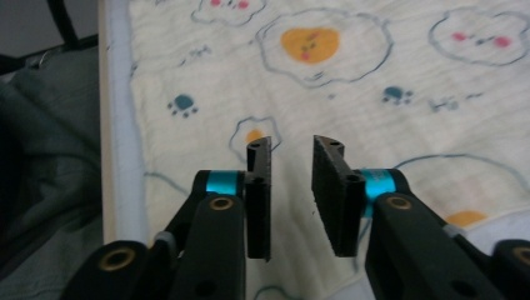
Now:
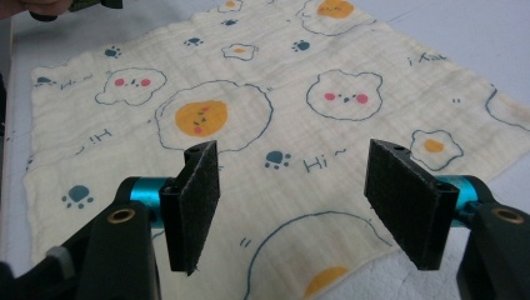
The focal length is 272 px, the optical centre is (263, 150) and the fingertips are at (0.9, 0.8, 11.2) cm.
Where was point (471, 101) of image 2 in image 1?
out of view
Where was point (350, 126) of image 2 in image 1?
[486, 71]
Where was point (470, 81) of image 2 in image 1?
out of view
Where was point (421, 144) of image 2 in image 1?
out of view
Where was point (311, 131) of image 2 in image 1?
[438, 71]
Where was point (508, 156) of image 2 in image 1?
out of view
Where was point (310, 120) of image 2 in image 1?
[436, 59]
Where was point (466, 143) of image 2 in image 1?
out of view
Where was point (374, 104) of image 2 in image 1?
[517, 49]
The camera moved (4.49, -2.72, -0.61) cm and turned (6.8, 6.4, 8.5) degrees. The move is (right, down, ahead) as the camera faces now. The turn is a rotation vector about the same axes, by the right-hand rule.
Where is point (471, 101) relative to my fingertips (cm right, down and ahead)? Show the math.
In image 1: out of view, so can't triangulate
Estimated depth ≈ 17.5 cm
Right of the camera = (x - centre x) * depth / focal length = (471 - 263) * 17.5 / 272 = 13.4 cm
Down from the camera = (y - centre y) * depth / focal length = (101 - 150) * 17.5 / 272 = -3.2 cm
Offset = (right, down, depth) - fingertips = (13.4, -3.2, 17.5) - (0.9, 0.8, 11.2) = (12.5, -4.0, 6.3) cm
Between the fingers? no
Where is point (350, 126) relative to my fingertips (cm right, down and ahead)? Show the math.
In image 1: (486, 71)
Lens distortion: small
Corrected for the turn = (486, 71) rotated by (-6.8, -6.4, -8.5) degrees = (424, 83)
Shift in x = 424 - 350 = 74 px
Pixels from centre = 424 - 263 = 161 px
Depth = (focal length * move right - pixels from centre * move ahead) / shift = (272 * 4.49 - 161 * (-0.61)) / 74 = (1221.28 - (-98.21)) / 74 = 1319.49 / 74 = 17.8 cm
Right of the camera = (x - centre x) * depth / focal length = (350 - 263) * 17.8 / 272 = 5.7 cm
Down from the camera = (y - centre y) * depth / focal length = (126 - 150) * 17.8 / 272 = -1.6 cm
Offset = (right, down, depth) - fingertips = (5.7, -1.6, 17.8) - (0.9, 0.8, 11.2) = (4.8, -2.4, 6.6) cm
Between the fingers? no
